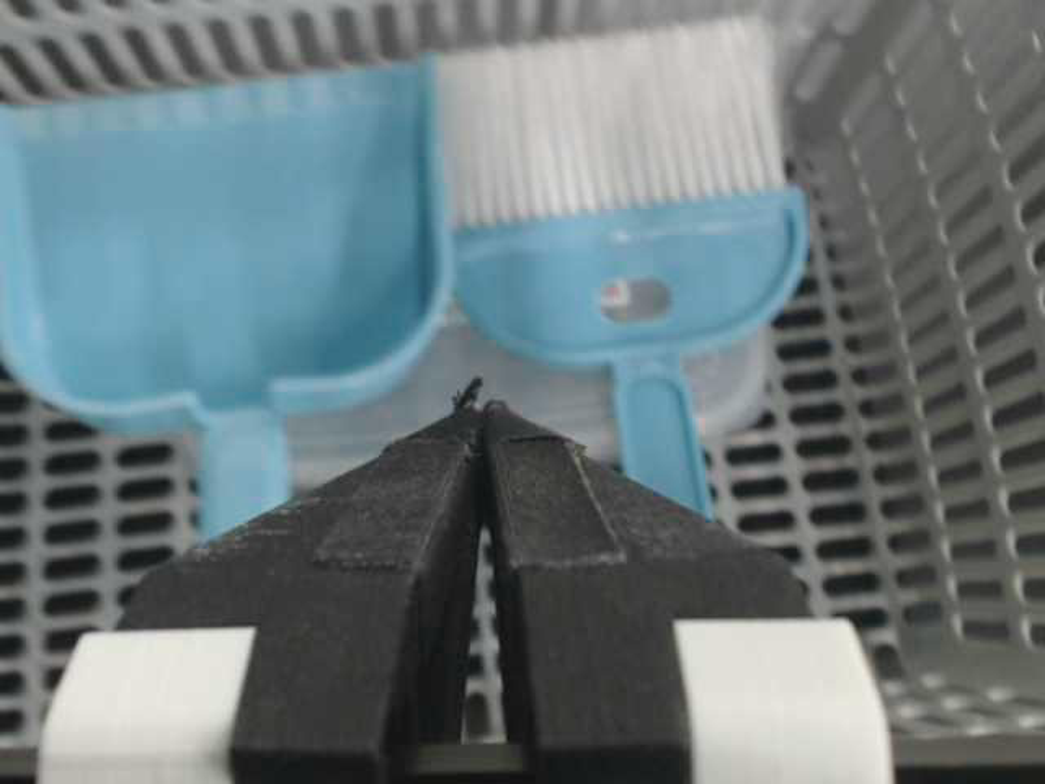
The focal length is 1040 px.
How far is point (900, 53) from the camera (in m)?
0.403
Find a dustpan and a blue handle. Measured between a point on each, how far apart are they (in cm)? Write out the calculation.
Dustpan: pixel (226, 260), depth ≈ 36.9 cm
Blue handle: pixel (662, 453), depth ≈ 33.9 cm
Offset in the image plane ≈ 16.4 cm
Depth offset = 36.9 - 33.9 = 3.0 cm
Total distance = √(offset in the image plane² + depth offset²) = √(16.4² + 3.0²) = 16.7 cm
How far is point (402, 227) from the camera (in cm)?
37.0
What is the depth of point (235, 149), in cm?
38.3
